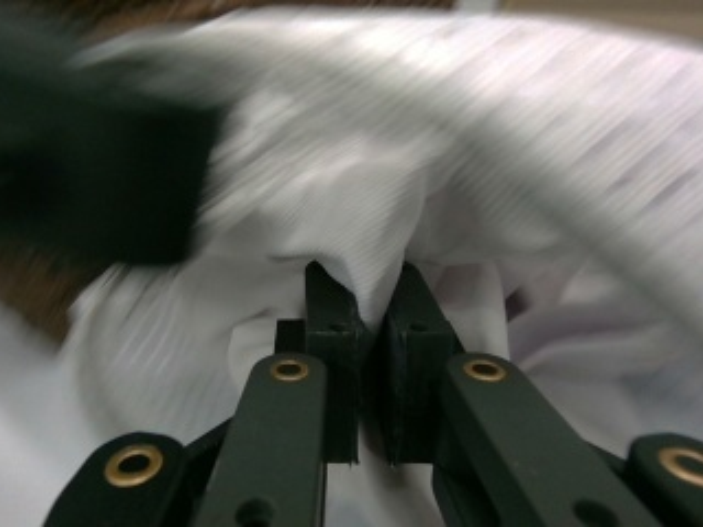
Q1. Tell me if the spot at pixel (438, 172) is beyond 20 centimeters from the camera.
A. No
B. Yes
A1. A. No

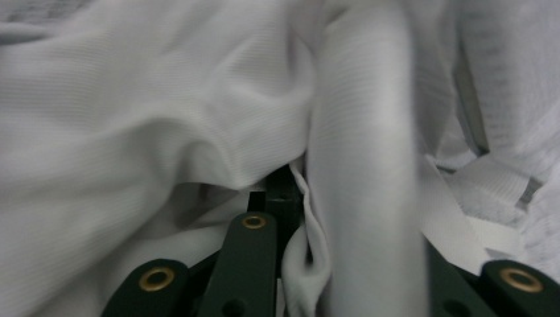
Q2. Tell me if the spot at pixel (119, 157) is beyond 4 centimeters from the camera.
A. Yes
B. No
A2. A. Yes

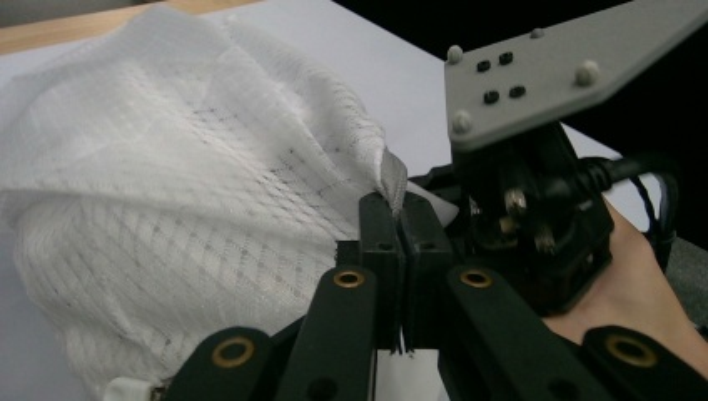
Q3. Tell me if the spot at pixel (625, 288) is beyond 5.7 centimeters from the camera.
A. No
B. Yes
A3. B. Yes

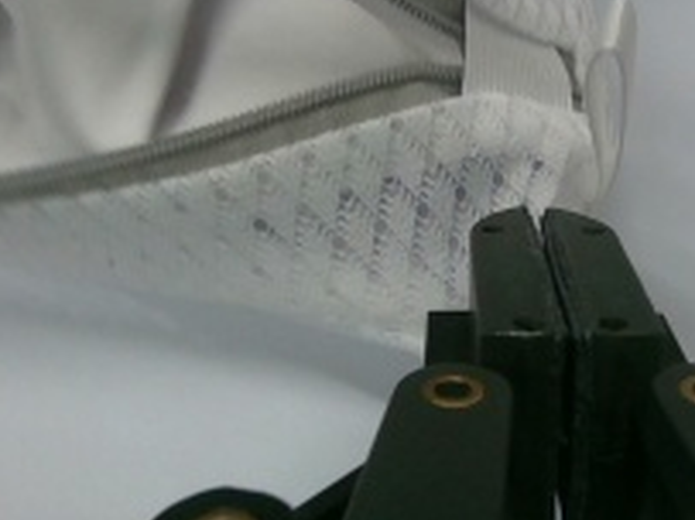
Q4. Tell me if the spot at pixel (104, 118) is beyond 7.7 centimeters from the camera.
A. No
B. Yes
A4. B. Yes

